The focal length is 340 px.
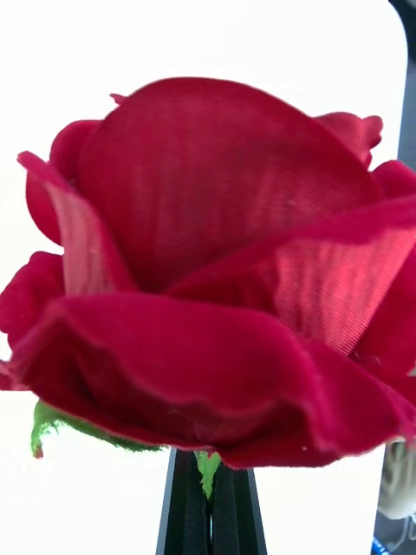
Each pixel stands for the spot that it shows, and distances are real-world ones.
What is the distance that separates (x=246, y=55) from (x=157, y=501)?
13.63 inches

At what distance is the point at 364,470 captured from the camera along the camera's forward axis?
9.81 inches

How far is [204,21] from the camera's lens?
0.232 metres

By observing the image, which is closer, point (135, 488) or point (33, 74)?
point (33, 74)

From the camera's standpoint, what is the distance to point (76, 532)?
0.231 meters

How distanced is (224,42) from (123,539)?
372 millimetres

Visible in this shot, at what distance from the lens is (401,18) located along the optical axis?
13.75 inches

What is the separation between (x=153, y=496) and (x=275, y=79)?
340 mm

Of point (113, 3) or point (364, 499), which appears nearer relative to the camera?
point (113, 3)

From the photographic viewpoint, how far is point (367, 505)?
0.255 m

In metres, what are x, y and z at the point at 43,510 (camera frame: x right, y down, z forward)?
(-0.103, 0.150, 0.218)

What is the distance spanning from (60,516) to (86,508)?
0.054ft

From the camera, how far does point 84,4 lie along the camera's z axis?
19.3cm

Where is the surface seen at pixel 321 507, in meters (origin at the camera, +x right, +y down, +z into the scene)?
(0.091, 0.177, 0.260)

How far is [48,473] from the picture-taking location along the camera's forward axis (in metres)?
0.216

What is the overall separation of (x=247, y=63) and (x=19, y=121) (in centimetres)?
17.0

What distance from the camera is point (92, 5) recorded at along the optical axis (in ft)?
0.641

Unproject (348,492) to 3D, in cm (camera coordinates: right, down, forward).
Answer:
(11.0, 16.2, 25.5)

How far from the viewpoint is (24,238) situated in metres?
0.192

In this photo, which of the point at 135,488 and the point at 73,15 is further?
the point at 135,488

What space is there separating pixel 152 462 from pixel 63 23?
292 millimetres
